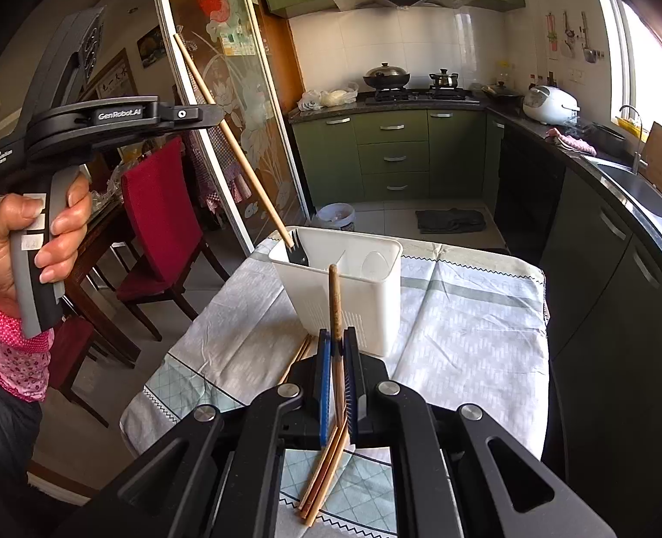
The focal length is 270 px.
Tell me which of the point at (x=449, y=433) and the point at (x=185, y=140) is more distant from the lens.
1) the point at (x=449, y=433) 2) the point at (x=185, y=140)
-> 2
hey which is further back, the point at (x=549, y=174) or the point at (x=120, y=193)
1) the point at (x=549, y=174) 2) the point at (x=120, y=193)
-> 2
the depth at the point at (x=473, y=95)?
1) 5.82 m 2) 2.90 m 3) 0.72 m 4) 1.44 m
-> 4
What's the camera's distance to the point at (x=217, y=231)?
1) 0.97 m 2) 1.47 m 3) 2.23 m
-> 3
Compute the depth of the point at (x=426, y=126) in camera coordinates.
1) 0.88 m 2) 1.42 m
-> 2
